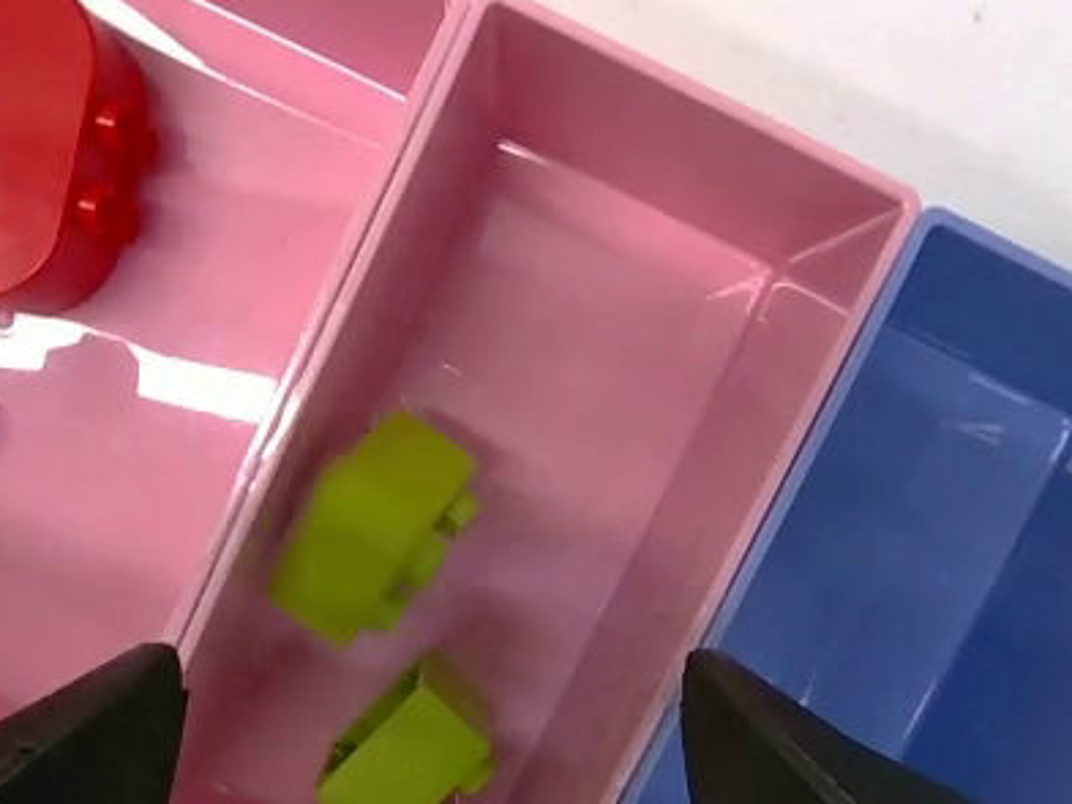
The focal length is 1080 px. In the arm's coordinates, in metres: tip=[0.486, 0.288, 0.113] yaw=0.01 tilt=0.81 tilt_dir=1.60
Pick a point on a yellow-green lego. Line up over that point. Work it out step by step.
Yellow-green lego: at (394, 500)
Spot straight below the gripper: (456, 596)
Error right in the picture ≈ -0.010 m
Error up in the picture ≈ 0.022 m
Picture right, in the arm's axes = (cos(yaw), sin(yaw)) = (cos(0.01), sin(0.01)) = (1.000, 0.010)
Picture up, in the arm's axes = (-sin(yaw), cos(yaw)) = (-0.010, 1.000)
Move = error right × picture right + error up × picture up = -0.010 × (1.000, 0.010) + 0.022 × (-0.010, 1.000) = (-0.010, 0.022) m
New position = tip + move = (0.486, 0.288) + (-0.010, 0.022) = (0.476, 0.310) m
Length of the move = √((-0.010)² + 0.022²) = 0.024 m
Already lined up (within 0.02 m)? 0.024 ≥ 0.02, so no
